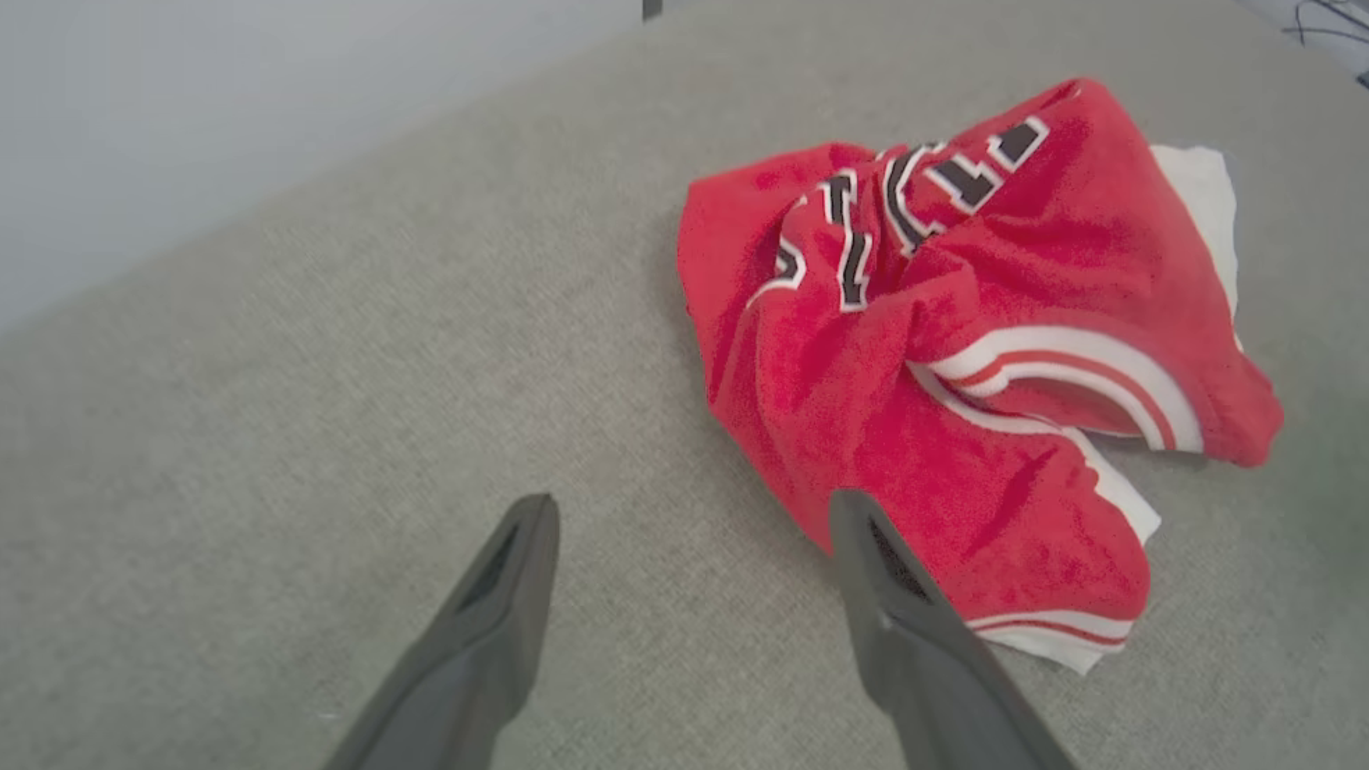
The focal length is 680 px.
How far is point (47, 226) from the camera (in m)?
0.336
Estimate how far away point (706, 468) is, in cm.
23.0
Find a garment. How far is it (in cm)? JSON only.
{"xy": [927, 334], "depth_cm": 18.6}
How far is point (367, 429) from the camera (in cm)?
22.9
